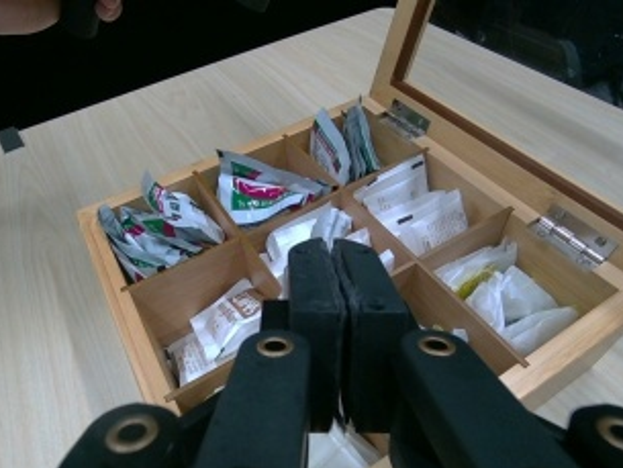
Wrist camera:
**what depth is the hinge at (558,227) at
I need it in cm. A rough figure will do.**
24

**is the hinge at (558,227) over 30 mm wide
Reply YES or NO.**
NO

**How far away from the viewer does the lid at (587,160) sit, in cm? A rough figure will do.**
23

